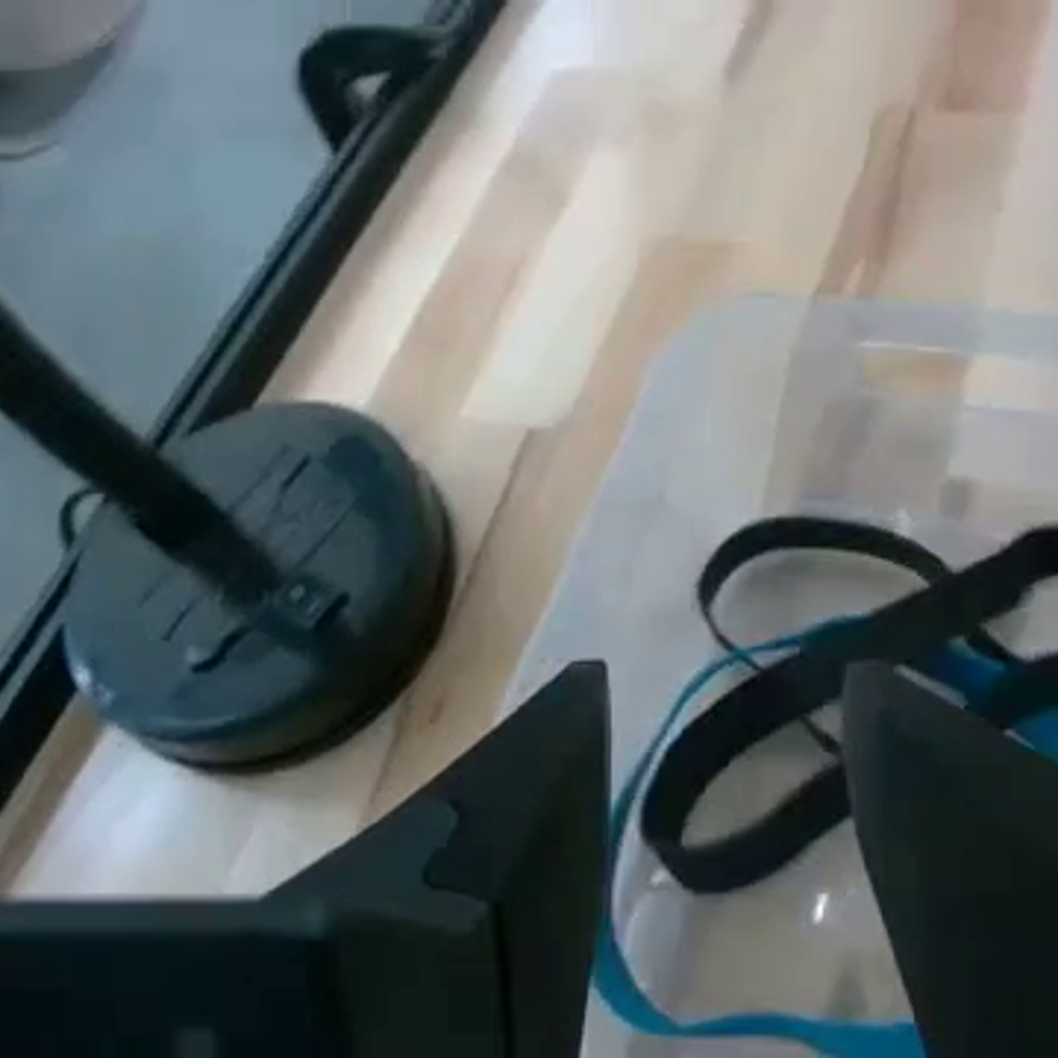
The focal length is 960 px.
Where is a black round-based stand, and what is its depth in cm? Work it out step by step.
Pixel: (233, 689)
Endpoints: (124, 727), (401, 451)
Size in the image = √((401 - 124)² + (727 - 451)²) = 391 px
Physical size ≈ 11.7 cm
Depth = focal length · physical size / size in the image = 960 · 11.7 / 391 = 28.7 cm
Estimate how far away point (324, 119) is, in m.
0.475
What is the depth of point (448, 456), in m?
0.346
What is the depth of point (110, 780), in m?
0.309
